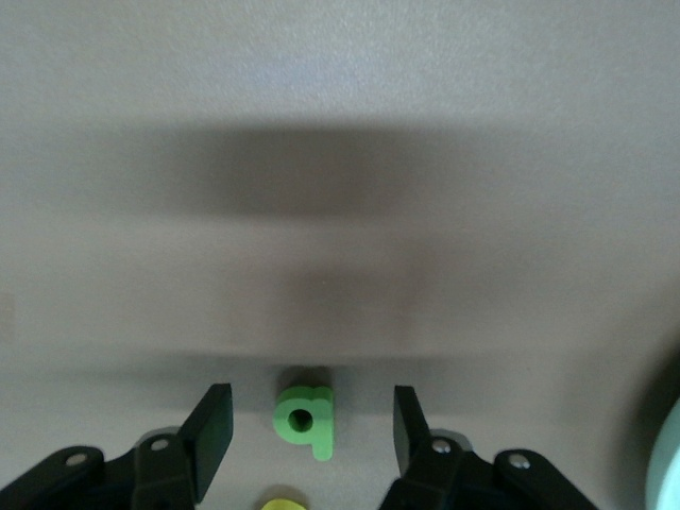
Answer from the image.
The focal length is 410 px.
1. Out of the point at <342, 156> and the point at <299, 392>, which one is the farther away? Answer in a sentence.
Comparing how far the point at <342, 156> and the point at <299, 392> are from the camera, the farther is the point at <299, 392>.
